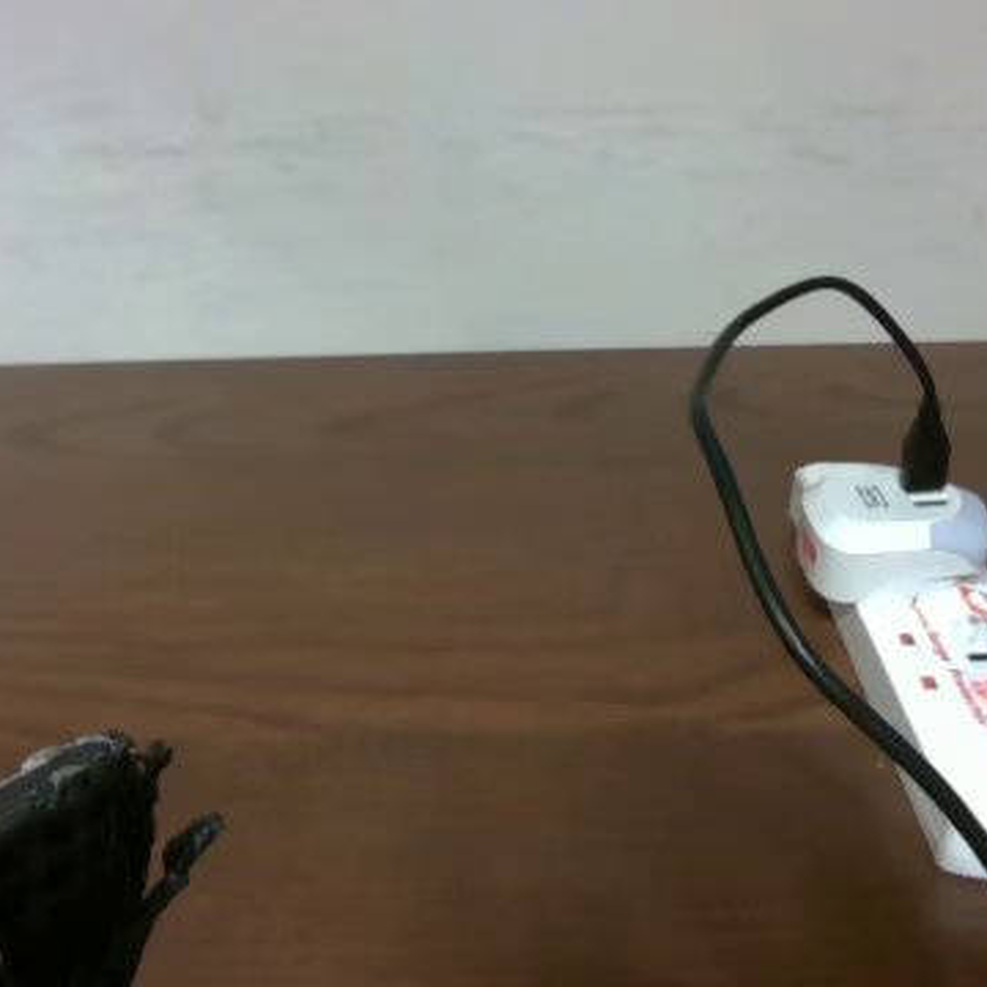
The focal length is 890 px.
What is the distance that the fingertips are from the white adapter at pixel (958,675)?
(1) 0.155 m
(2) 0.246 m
(2)
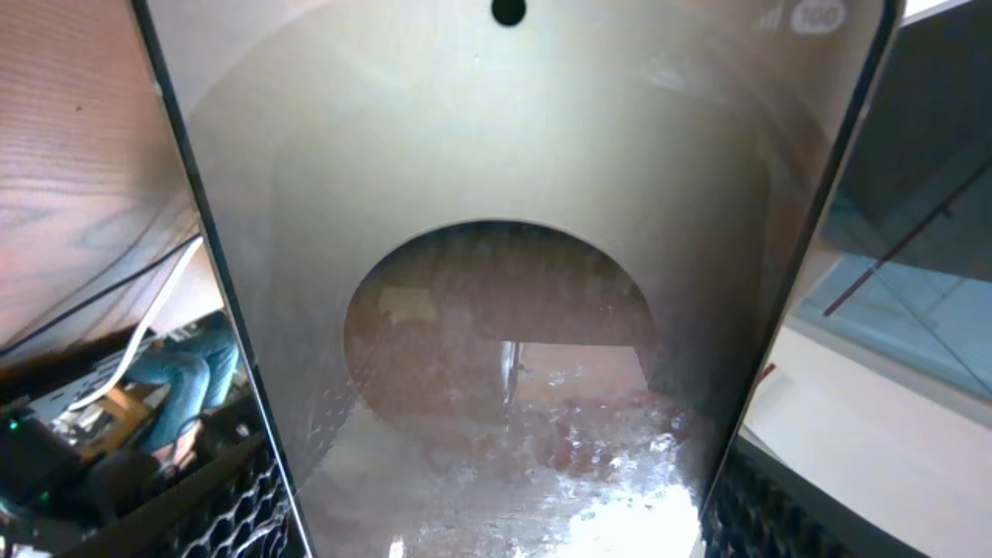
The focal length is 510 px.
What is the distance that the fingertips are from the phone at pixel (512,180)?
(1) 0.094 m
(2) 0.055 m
(2)
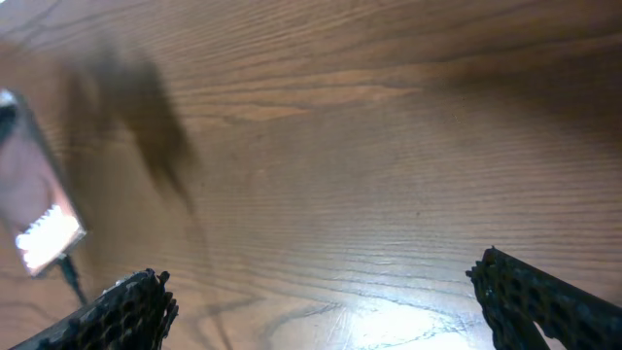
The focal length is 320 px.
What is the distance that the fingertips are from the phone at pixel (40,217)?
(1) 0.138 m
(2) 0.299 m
(2)
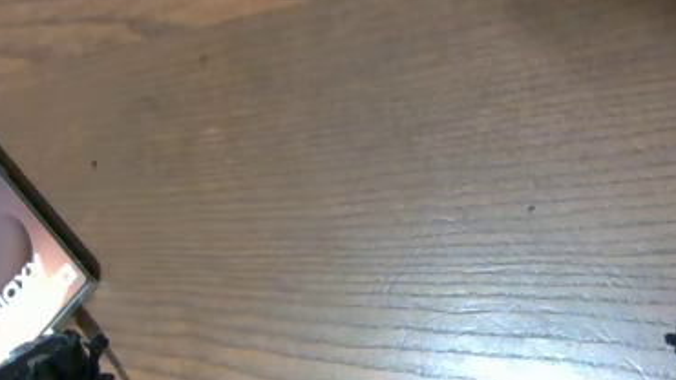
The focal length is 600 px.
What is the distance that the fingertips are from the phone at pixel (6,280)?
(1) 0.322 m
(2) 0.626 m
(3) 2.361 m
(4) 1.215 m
(1)
